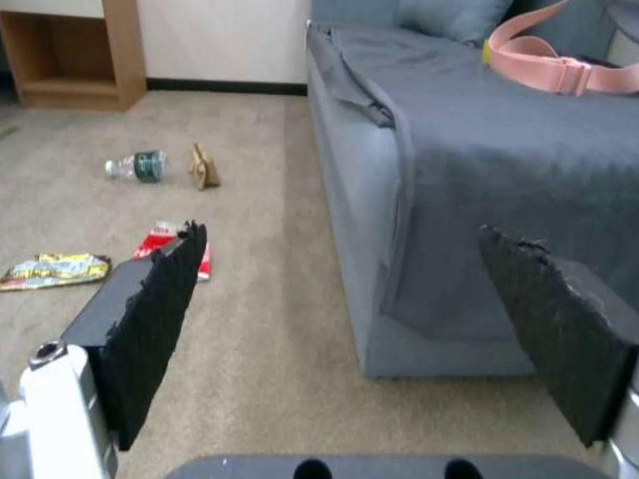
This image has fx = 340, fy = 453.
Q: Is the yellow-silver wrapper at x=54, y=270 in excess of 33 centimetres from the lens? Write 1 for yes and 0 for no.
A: 1
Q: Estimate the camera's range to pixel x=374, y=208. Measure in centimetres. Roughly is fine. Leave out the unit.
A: 40
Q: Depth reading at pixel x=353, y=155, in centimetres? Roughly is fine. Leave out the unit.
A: 47
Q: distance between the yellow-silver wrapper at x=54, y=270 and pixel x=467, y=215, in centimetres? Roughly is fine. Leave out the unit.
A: 75
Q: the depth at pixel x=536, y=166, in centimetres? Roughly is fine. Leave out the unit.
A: 36
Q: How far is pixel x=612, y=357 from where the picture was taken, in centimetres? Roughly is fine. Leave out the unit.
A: 7
